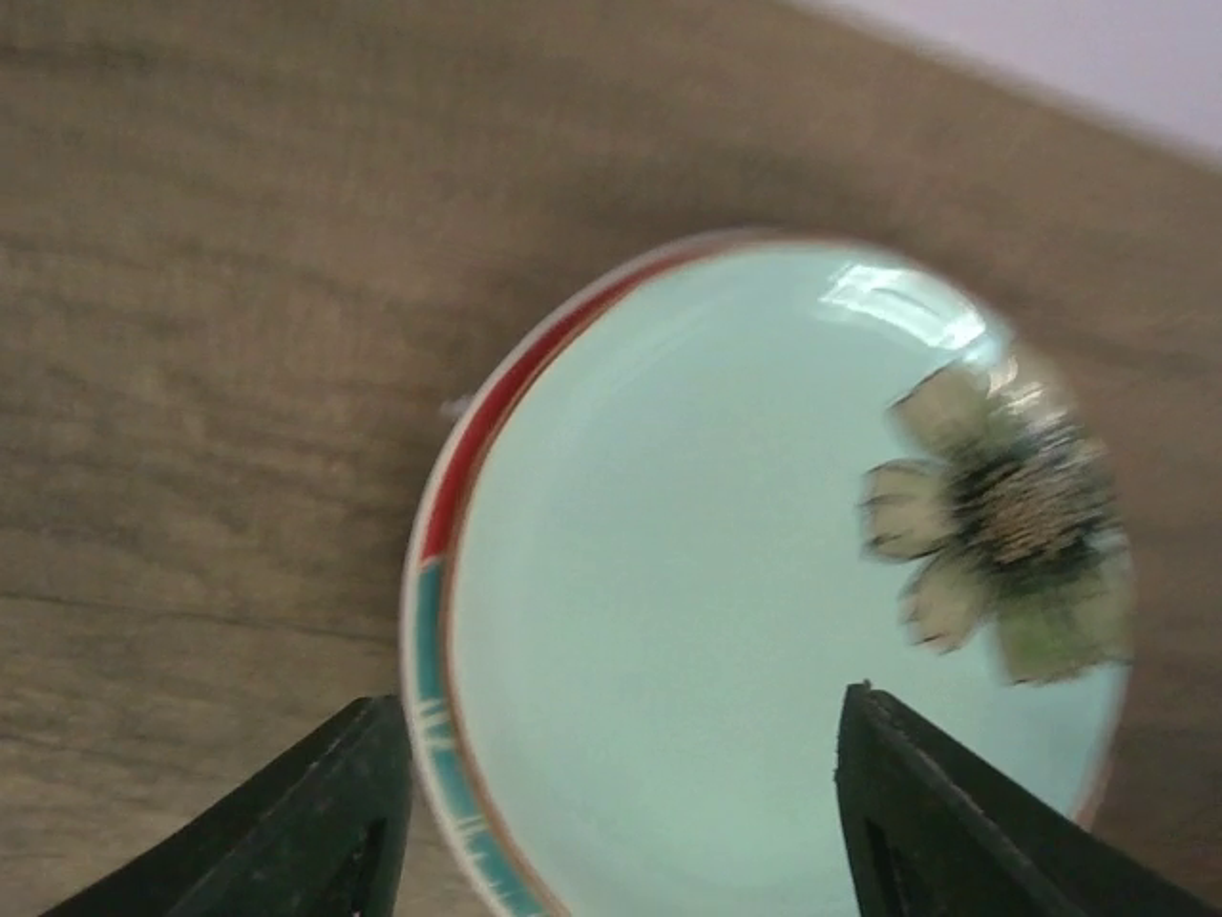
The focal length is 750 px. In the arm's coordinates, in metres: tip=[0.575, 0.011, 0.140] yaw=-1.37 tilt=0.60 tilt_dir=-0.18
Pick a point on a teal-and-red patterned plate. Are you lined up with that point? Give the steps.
Teal-and-red patterned plate: pixel (436, 631)
Spot straight below the gripper: (532, 653)
Error right in the image ≈ -0.022 m
Error up in the image ≈ 0.006 m
Image right, in the arm's axes = (cos(yaw), sin(yaw)) = (cos(-1.37), sin(-1.37)) = (0.199, -0.980)
Image up, in the arm's axes = (-sin(yaw), cos(yaw)) = (0.980, 0.199)
Move = error right * image right + error up * image up = -0.022 * (0.199, -0.980) + 0.006 * (0.980, 0.199) = (0.002, 0.023) m
Goal = tip + move = (0.575, 0.011) + (0.002, 0.023) = (0.577, 0.034) m
Length of the move = sqrt(0.002^2 + 0.023^2) = 0.023 m
Lined up (within 0.02 m)? 0.023 >= 0.02, so no
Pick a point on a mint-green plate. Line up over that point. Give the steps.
Mint-green plate: pixel (726, 574)
Spot straight below the gripper: (532, 653)
Error right in the image ≈ 0.054 m
Error up in the image ≈ 0.018 m
Image right, in the arm's axes = (cos(yaw), sin(yaw)) = (cos(-1.37), sin(-1.37)) = (0.199, -0.980)
Image up, in the arm's axes = (-sin(yaw), cos(yaw)) = (0.980, 0.199)
Move = error right * image right + error up * image up = 0.054 * (0.199, -0.980) + 0.018 * (0.980, 0.199) = (0.028, -0.049) m
Goal = tip + move = (0.575, 0.011) + (0.028, -0.049) = (0.603, -0.038) m
Length of the move = sqrt(0.028^2 + (-0.049)^2) = 0.056 m
Lined up before moving (within 0.02 m)? 0.056 >= 0.02, so no
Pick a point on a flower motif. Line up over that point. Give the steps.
Flower motif: pixel (1032, 512)
Spot straight below the gripper: (532, 653)
Error right in the image ≈ 0.151 m
Error up in the image ≈ 0.035 m
Image right, in the arm's axes = (cos(yaw), sin(yaw)) = (cos(-1.37), sin(-1.37)) = (0.199, -0.980)
Image up, in the arm's axes = (-sin(yaw), cos(yaw)) = (0.980, 0.199)
Move = error right * image right + error up * image up = 0.151 * (0.199, -0.980) + 0.035 * (0.980, 0.199) = (0.064, -0.141) m
Goal = tip + move = (0.575, 0.011) + (0.064, -0.141) = (0.639, -0.130) m
Length of the move = sqrt(0.064^2 + (-0.141)^2) = 0.155 m
Lined up before moving (within 0.02 m)? 0.155 >= 0.02, so no
